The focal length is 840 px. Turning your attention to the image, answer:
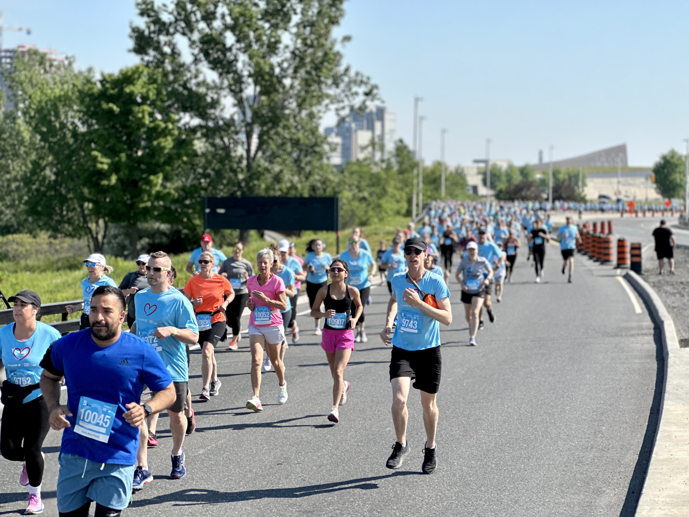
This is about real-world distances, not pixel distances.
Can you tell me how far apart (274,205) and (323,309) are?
1432 centimetres

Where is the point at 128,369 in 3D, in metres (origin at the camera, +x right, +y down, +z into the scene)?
(-1.14, 0.58, 4.46)

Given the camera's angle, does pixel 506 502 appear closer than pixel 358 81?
Yes

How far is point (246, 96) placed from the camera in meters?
47.8

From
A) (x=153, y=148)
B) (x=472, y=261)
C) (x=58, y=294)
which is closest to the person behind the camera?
(x=472, y=261)

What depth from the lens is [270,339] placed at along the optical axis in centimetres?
968

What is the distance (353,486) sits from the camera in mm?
6758

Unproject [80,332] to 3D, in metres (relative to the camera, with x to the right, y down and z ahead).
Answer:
(-1.46, 0.41, 4.64)

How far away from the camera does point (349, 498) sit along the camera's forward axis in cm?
647

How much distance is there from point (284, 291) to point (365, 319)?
7.91 meters

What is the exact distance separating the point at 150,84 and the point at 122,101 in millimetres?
2118

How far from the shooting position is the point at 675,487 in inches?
255

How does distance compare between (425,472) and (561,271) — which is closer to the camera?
(425,472)

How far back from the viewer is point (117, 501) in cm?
437

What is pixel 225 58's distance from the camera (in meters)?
46.8

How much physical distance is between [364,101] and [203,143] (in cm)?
979

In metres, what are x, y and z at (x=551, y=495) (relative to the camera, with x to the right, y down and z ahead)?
(1.62, 1.85, 6.57)

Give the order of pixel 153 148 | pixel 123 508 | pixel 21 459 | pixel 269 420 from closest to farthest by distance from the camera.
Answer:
pixel 123 508 < pixel 21 459 < pixel 269 420 < pixel 153 148

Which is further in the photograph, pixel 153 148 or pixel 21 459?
pixel 153 148

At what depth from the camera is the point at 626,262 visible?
3238cm

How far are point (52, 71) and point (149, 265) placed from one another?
71.7 meters

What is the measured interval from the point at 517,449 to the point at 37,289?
1912cm

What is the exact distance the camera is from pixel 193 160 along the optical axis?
155 feet
